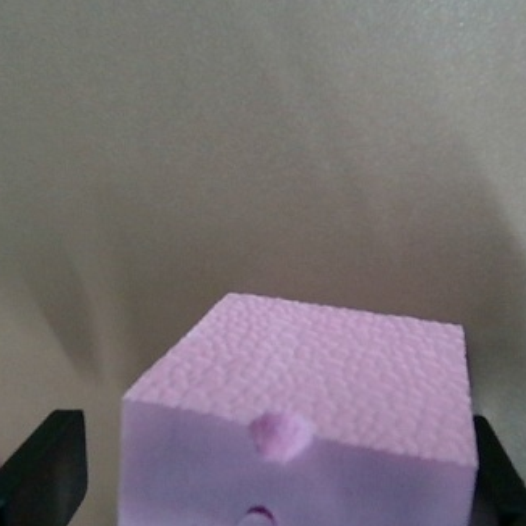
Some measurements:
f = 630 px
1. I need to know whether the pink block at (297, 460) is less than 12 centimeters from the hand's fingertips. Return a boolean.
true
